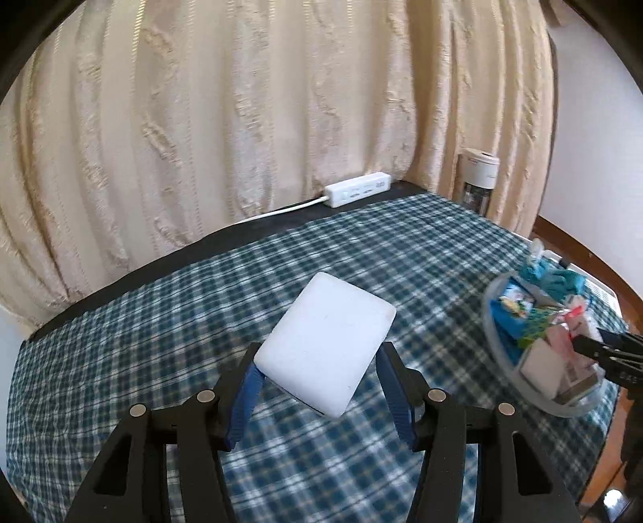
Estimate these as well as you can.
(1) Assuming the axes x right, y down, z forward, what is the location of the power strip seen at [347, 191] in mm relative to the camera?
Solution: 52, -202, 521
